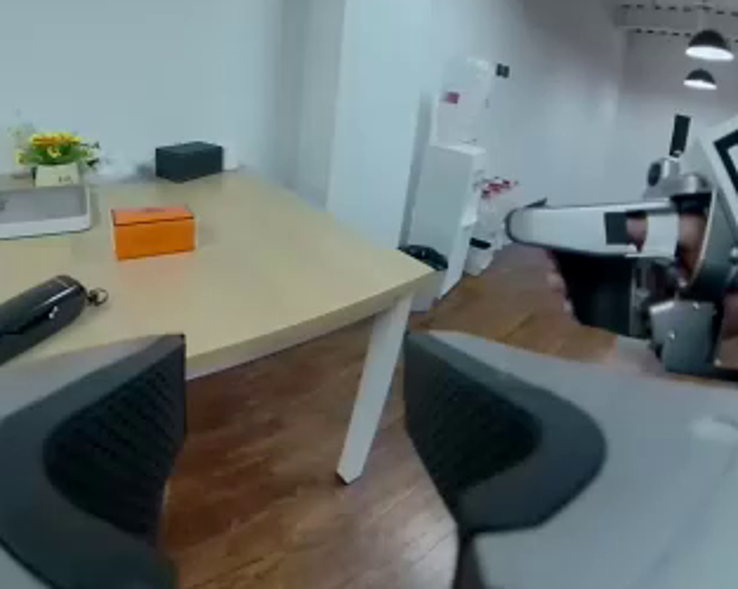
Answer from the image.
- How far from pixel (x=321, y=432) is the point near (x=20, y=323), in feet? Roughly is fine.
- Approx. 4 ft.
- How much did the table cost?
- I can't tell the table's price from a photo.
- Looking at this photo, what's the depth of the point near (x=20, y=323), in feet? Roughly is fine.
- Approx. 1 ft.
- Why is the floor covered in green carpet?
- It isn't; the floor is brown and wood-look.
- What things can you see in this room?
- I can see a table with a small box, a potted plant, a dark block-shaped object, a silver tray-like item and a black cylindrical object on it, plus hanging lamps and gripper parts.
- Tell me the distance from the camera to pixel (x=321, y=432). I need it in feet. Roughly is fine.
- Approx. 5 ft.
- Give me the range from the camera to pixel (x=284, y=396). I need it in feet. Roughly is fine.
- Approx. 5 ft.
